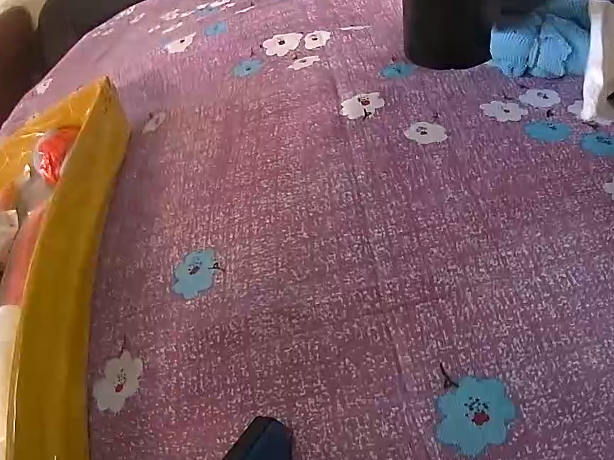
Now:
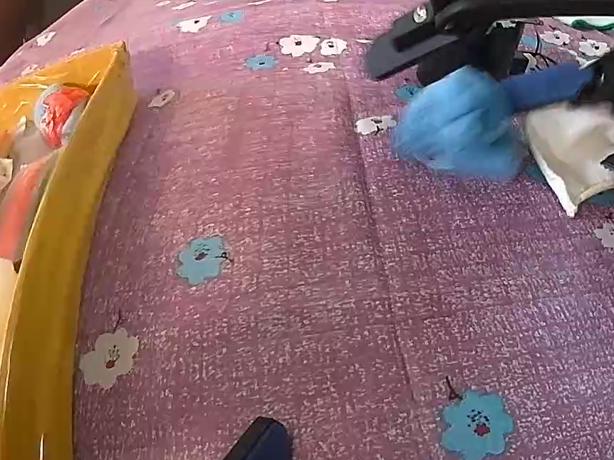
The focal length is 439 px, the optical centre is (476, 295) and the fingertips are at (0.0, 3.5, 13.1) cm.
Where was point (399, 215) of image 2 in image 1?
[388, 198]
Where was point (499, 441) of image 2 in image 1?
[500, 429]
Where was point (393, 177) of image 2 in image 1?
[382, 161]
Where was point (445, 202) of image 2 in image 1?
[437, 179]
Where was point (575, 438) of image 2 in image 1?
[586, 420]
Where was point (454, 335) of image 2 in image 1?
[448, 318]
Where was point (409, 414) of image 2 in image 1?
[402, 407]
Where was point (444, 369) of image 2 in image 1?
[437, 355]
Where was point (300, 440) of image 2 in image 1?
[294, 440]
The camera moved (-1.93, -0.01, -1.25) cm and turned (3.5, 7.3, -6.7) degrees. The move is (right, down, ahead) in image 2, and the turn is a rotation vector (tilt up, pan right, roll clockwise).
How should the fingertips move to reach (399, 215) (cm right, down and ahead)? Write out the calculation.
Same point in image 1: (388, 198)
Lens distortion: small
Corrected for the turn = (388, 198) rotated by (-3.5, -7.3, 6.7) degrees = (340, 210)
Shift in x = 340 − 399 = -59 px
Pixels from centre = 340 − 476 = -136 px
Depth = (focal length × move right − pixels from centre × move ahead) ÷ shift = (439 × (-1.93) − (-136) × (-1.25)) ÷ (-59) = (-847.27 − 170) ÷ (-59) = -1017.27 ÷ (-59) = 17.2 cm
Right of the camera = (x − centre x) × depth ÷ focal length = (399 − 476) × 17.2 ÷ 439 = -3.0 cm
Down from the camera = (y − centre y) × depth ÷ focal length = (215 − 295) × 17.2 ÷ 439 = -3.1 cm
Offset = (right, down, depth) − fingertips = (-3.0, -3.1, 17.2) − (0.0, 3.5, 13.1) = (-3.0, -6.6, 4.1) cm
Between the fingers? no
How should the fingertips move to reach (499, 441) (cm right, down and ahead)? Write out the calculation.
Same point in image 1: (500, 429)
Lens distortion: small
Corrected for the turn = (500, 429) rotated by (-3.5, -7.3, 6.7) degrees = (426, 458)
Shift in x = 426 − 499 = -73 px
Pixels from centre = 426 − 476 = -50 px
Depth = (focal length × move right − pixels from centre × move ahead) ÷ shift = (439 × (-1.93) − (-50) × (-1.25)) ÷ (-73) = (-847.27 − 62.5) ÷ (-73) = -909.77 ÷ (-73) = 12.5 cm
Right of the camera = (x − centre x) × depth ÷ focal length = (499 − 476) × 12.5 ÷ 439 = 0.7 cm
Down from the camera = (y − centre y) × depth ÷ focal length = (441 − 295) × 12.5 ÷ 439 = 4.2 cm
Offset = (right, down, depth) − fingertips = (0.7, 4.2, 12.5) − (0.0, 3.5, 13.1) = (0.7, 0.7, -0.6) cm
Between the fingers? yes
